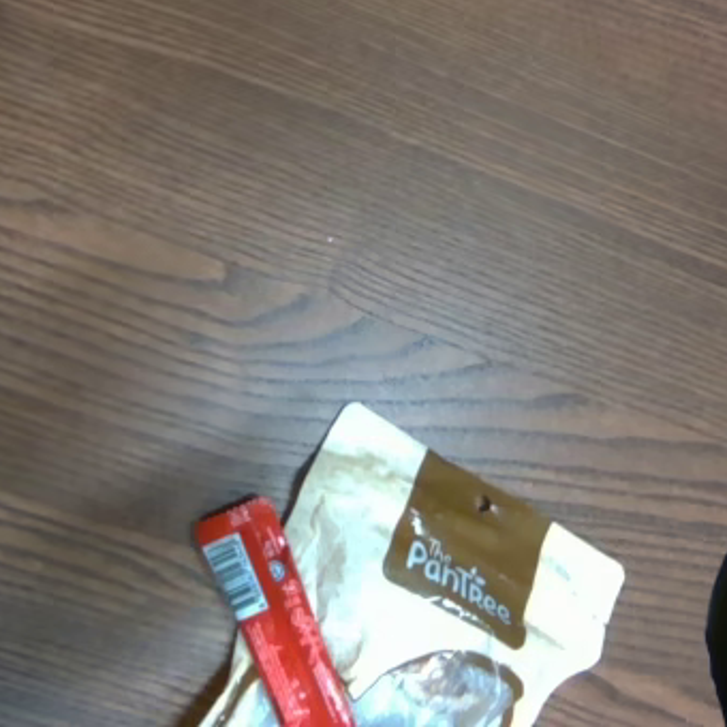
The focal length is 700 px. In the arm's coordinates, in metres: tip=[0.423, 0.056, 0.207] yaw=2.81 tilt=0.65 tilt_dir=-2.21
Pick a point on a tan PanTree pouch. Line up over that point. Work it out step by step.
Tan PanTree pouch: at (462, 595)
Spot straight below the gripper: (220, 496)
Error right in the picture ≈ 0.099 m
Error up in the picture ≈ -0.040 m
Picture right, in the arm's axes = (cos(yaw), sin(yaw)) = (cos(2.81), sin(2.81)) = (-0.946, 0.326)
Picture up, in the arm's axes = (-sin(yaw), cos(yaw)) = (-0.326, -0.946)
Move = error right × picture right + error up × picture up = 0.099 × (-0.946, 0.326) + (-0.040) × (-0.326, -0.946) = (-0.081, 0.070) m
Goal = tip + move = (0.423, 0.056) + (-0.081, 0.070) = (0.342, 0.126) m
Length of the move = √((-0.081)² + 0.070²) = 0.107 m
Lined up already (within 0.02 m)? 0.107 ≥ 0.02, so no
